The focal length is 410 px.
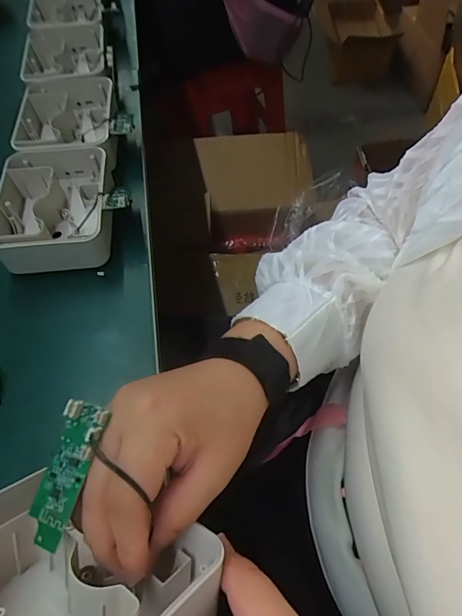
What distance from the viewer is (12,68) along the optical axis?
0.564 meters

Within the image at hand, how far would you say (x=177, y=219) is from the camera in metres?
0.977

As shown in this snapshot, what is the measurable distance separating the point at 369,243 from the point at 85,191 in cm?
28.0

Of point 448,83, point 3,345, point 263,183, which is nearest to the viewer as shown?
point 3,345

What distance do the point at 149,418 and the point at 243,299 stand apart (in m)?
0.559

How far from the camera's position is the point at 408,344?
0.731ft

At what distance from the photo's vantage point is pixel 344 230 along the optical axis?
33.0 centimetres

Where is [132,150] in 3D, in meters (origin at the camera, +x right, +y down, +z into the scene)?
(-0.117, -0.186, 0.484)

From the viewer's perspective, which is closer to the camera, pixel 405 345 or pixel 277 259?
pixel 405 345

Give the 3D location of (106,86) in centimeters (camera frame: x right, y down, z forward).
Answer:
(-14.6, -26.0, 48.1)

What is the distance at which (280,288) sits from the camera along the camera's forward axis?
1.034ft

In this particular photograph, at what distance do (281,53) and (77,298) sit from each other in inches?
37.89

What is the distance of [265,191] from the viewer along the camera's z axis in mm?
1040

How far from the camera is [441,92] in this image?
4.742 feet

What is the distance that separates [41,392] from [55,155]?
241 millimetres

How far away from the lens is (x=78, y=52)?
57.1cm

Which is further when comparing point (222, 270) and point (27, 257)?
point (222, 270)

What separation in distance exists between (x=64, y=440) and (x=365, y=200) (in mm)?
294

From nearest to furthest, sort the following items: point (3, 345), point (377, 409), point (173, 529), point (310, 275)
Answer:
point (173, 529), point (377, 409), point (310, 275), point (3, 345)

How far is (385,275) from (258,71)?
3.127 ft

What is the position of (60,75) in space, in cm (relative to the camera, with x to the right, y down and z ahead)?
(-20.1, -27.4, 48.3)

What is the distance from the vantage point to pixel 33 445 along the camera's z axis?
30.1 centimetres

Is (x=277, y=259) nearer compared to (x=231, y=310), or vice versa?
(x=277, y=259)
